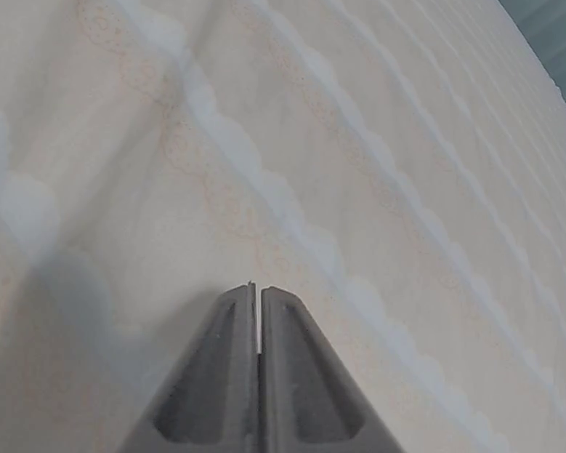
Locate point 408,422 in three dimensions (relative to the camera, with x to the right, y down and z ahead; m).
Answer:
(0.055, 0.090, 0.165)

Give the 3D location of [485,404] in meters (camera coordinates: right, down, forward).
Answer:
(0.115, 0.109, 0.207)

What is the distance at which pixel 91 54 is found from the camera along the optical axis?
11.1 centimetres

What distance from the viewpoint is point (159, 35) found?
0.432 ft

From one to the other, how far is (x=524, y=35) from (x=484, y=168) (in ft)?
3.81

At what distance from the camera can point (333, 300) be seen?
0.513 feet

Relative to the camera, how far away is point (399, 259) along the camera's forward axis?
0.19 meters

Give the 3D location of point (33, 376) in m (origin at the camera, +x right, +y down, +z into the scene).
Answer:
(-0.061, 0.042, 0.086)

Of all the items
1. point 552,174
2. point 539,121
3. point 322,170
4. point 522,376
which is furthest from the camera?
point 539,121

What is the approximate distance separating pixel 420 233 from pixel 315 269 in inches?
3.31

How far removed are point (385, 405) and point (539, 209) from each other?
329mm

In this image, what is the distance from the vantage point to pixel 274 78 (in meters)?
0.17

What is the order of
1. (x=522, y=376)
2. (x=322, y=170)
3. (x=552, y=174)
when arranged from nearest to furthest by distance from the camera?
(x=322, y=170) → (x=522, y=376) → (x=552, y=174)

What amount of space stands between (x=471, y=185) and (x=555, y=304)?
16.8 centimetres

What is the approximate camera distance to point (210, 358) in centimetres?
7.8

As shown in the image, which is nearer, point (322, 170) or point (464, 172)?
point (322, 170)

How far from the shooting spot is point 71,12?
0.11 meters

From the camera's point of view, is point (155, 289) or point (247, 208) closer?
point (155, 289)

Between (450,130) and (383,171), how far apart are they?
116 millimetres

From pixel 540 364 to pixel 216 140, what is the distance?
0.30m

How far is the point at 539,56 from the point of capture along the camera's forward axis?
42.32 inches

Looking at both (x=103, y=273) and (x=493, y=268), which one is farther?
(x=493, y=268)

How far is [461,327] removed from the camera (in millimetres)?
211
